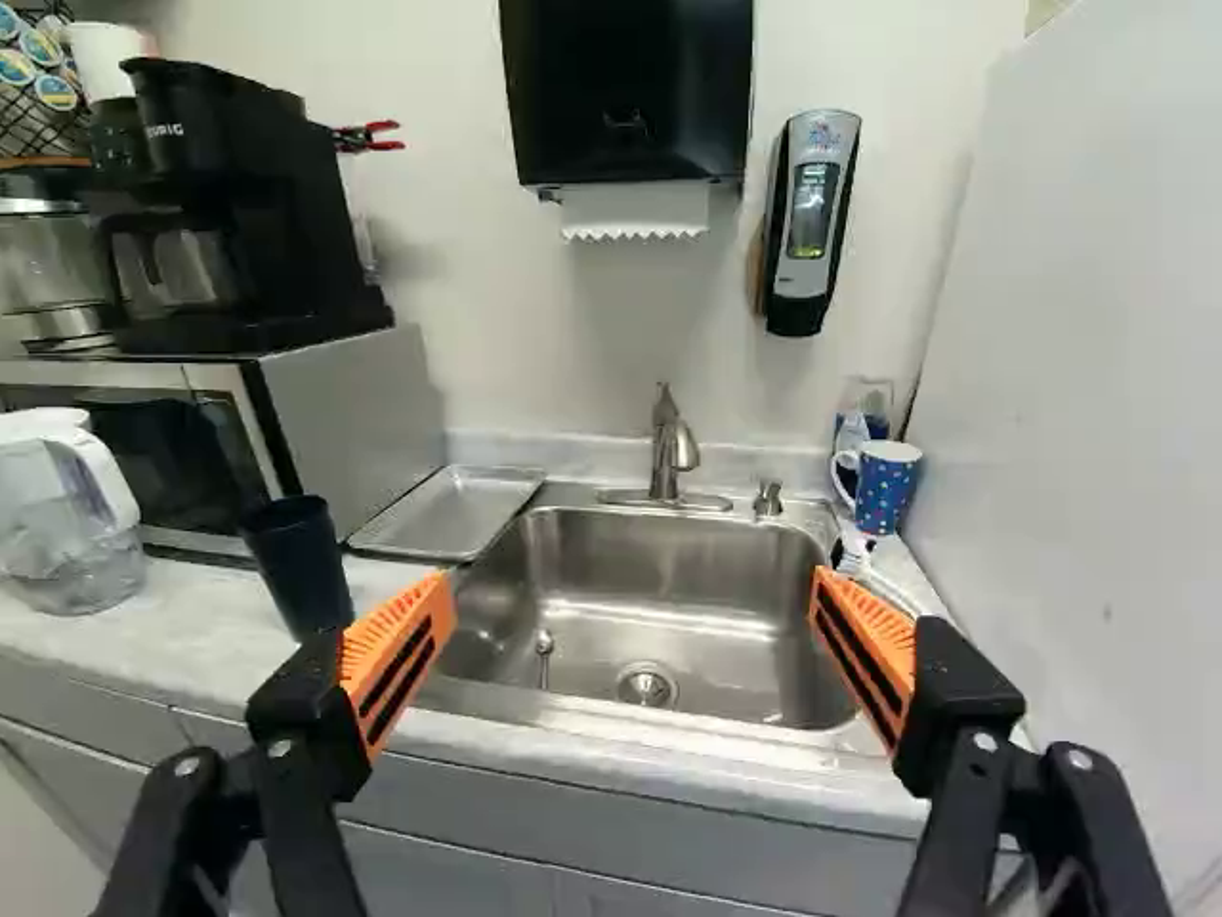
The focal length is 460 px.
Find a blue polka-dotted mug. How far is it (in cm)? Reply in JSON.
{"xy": [888, 463], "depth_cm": 70.4}
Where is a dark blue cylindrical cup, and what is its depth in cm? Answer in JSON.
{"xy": [287, 533], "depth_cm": 50.1}
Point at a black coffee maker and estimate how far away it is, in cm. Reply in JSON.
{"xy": [226, 239], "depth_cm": 63.9}
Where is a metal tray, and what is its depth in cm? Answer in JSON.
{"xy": [451, 516], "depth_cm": 83.9}
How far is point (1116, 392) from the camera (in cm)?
37.0
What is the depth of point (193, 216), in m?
0.609
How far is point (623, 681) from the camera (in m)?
0.771
